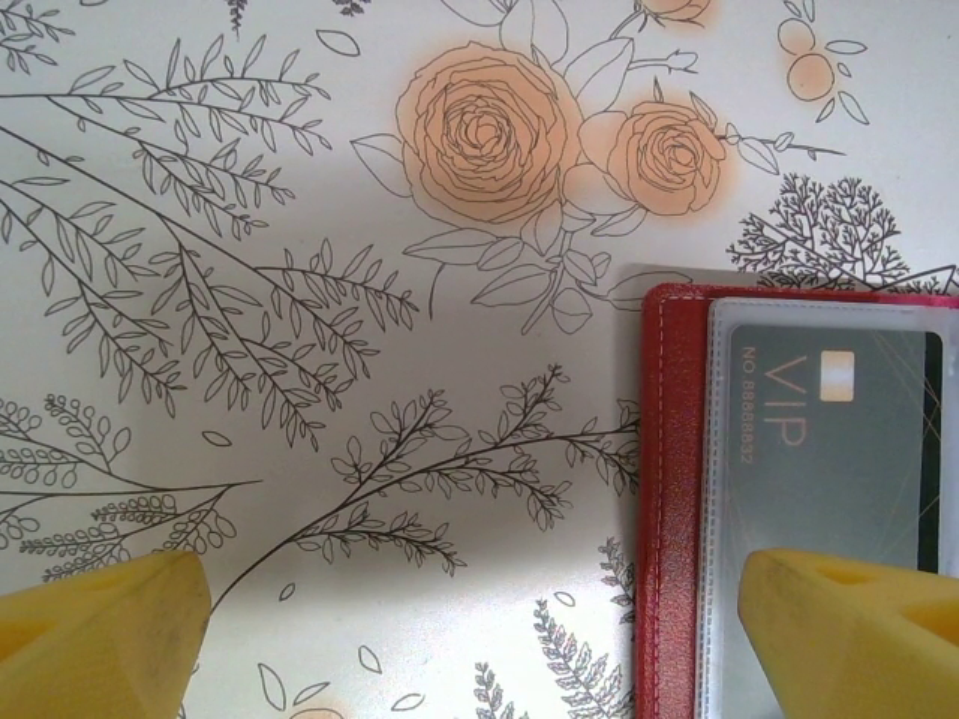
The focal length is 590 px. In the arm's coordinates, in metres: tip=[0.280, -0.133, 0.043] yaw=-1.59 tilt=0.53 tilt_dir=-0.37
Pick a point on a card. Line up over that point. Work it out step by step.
Card: at (824, 435)
Going straight down, the gripper lands at: (467, 530)
Gap right in the image ≈ 0.077 m
Gap up in the image ≈ 0.017 m
Image right, in the arm's axes = (cos(yaw), sin(yaw)) = (cos(-1.59), sin(-1.59)) = (-0.019, -1.000)
Image up, in the arm's axes = (-sin(yaw), cos(yaw)) = (1.000, -0.019)
Move = gap right * image right + gap up * image up = 0.077 * (-0.019, -1.000) + 0.017 * (1.000, -0.019) = (0.016, -0.077) m
New position = tip + move = (0.280, -0.133) + (0.016, -0.077) = (0.296, -0.210) m
Length of the move = sqrt(0.016^2 + (-0.077)^2) = 0.079 m
Already lined up (within 0.02 m)? 0.079 >= 0.02, so no
